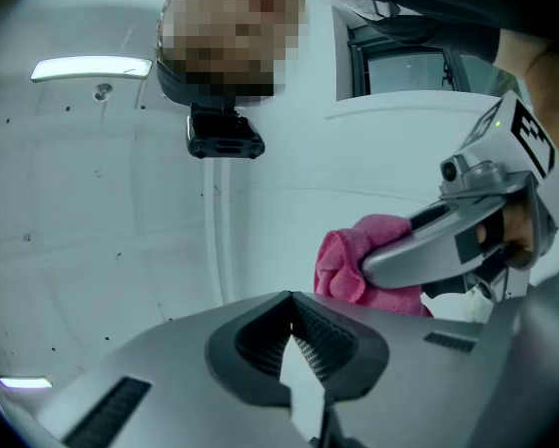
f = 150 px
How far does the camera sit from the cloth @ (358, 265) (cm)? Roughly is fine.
9
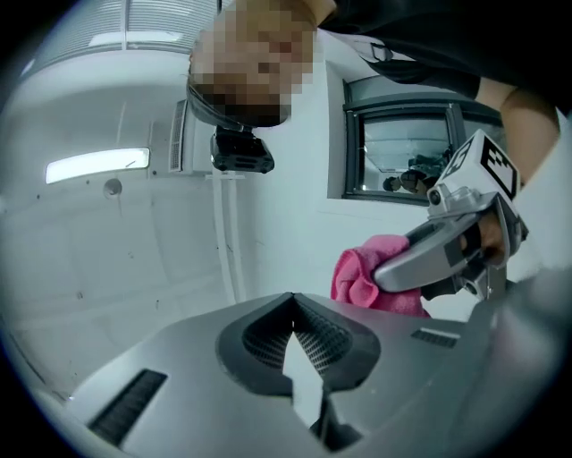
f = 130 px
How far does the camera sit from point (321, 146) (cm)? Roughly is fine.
85
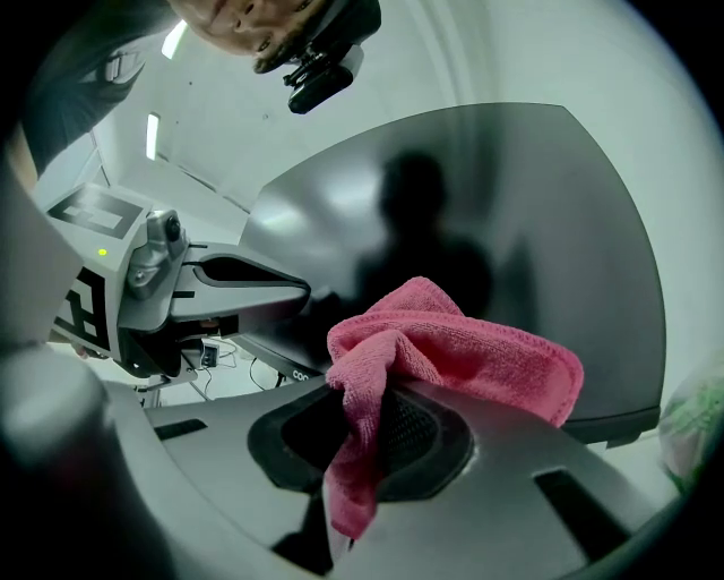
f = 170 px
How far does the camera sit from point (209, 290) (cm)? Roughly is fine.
10
